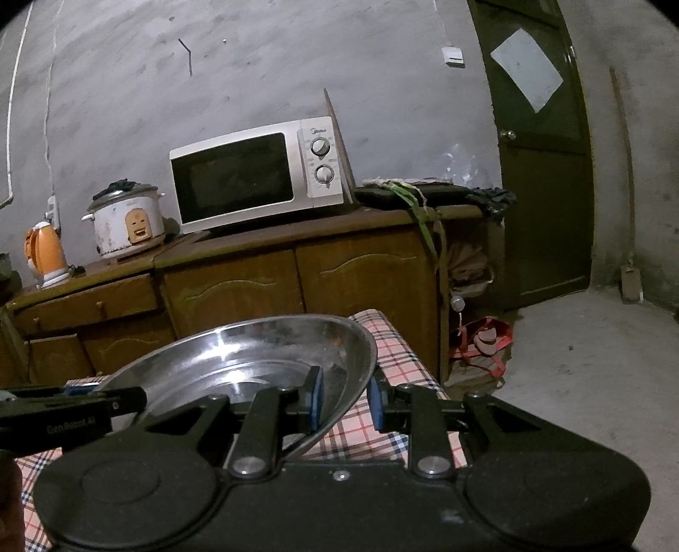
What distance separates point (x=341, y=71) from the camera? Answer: 1.057 m
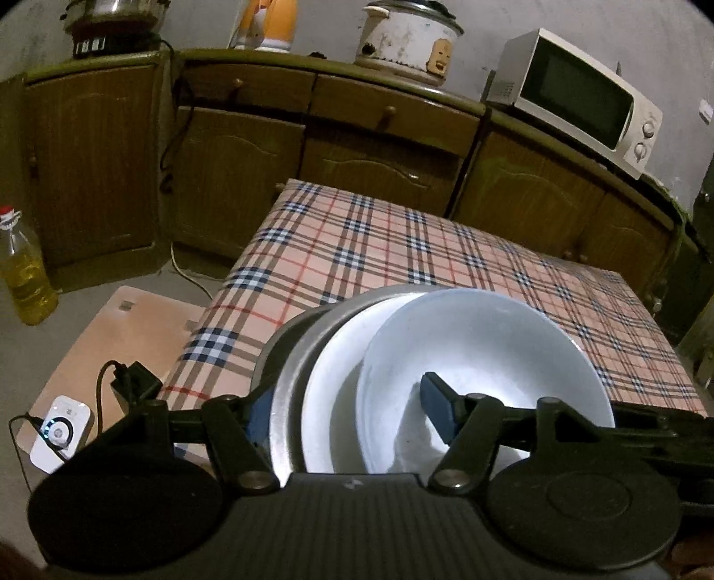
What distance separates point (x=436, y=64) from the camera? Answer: 0.697 m
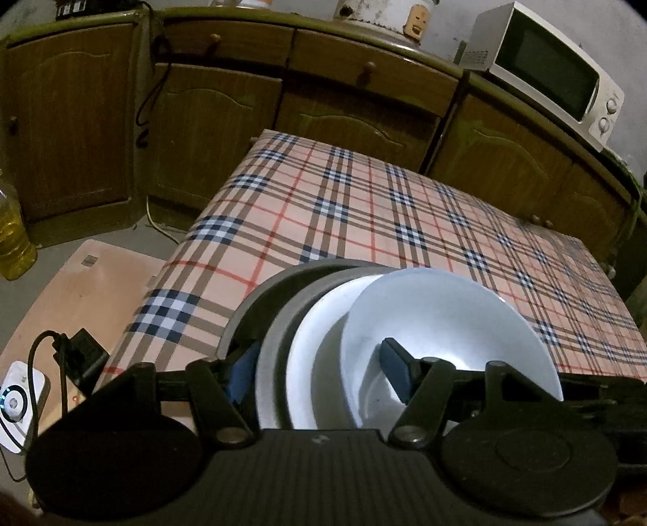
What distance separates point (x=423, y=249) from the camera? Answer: 0.340 m
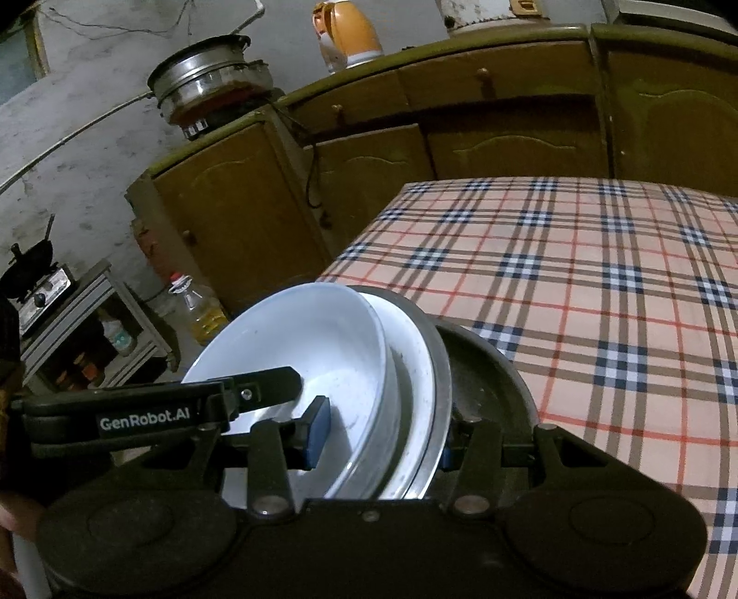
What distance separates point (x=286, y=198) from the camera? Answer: 0.938 m
